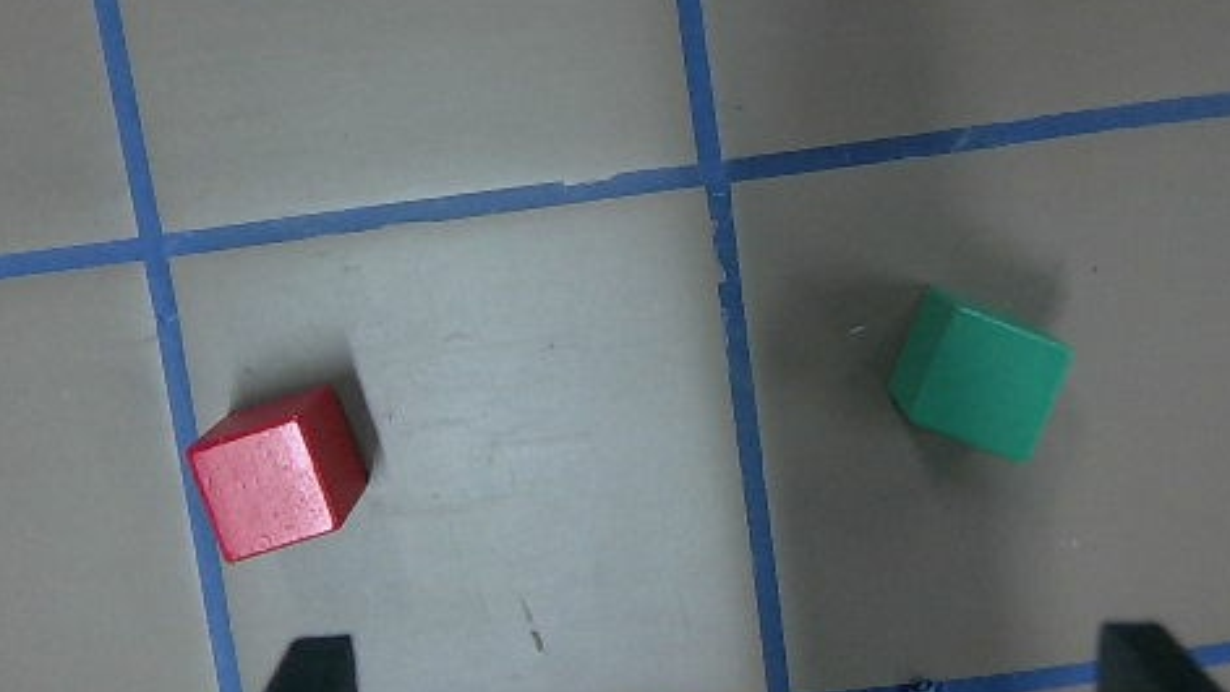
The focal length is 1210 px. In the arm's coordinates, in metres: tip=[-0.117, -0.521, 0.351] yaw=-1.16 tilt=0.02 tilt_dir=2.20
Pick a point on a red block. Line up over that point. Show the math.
Red block: at (283, 471)
Spot straight below the gripper: (669, 265)
Gap right in the picture ≈ -0.153 m
Gap up in the picture ≈ -0.074 m
Picture right, in the arm's axes = (cos(yaw), sin(yaw)) = (cos(-1.16), sin(-1.16)) = (0.399, -0.917)
Picture up, in the arm's axes = (-sin(yaw), cos(yaw)) = (0.917, 0.399)
Move = gap right × picture right + gap up × picture up = -0.153 × (0.399, -0.917) + (-0.074) × (0.917, 0.399) = (-0.129, 0.111) m
New position = tip + move = (-0.117, -0.521) + (-0.129, 0.111) = (-0.246, -0.410) m
Length of the move = √((-0.129)² + 0.111²) = 0.170 m
Lined up before moving (within 0.02 m)? 0.170 ≥ 0.02, so no
